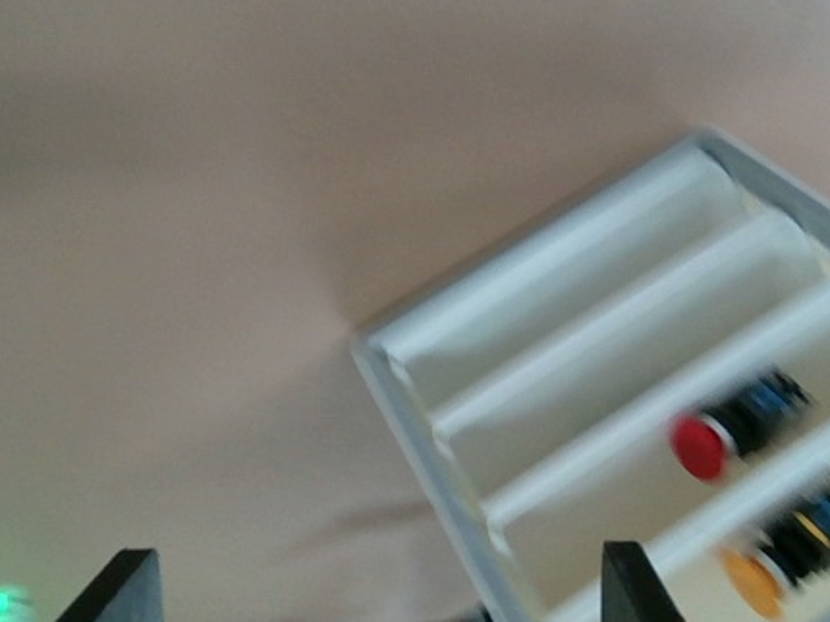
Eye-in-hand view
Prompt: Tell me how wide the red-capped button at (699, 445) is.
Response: 3.4 cm

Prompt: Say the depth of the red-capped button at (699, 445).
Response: 41.0 cm

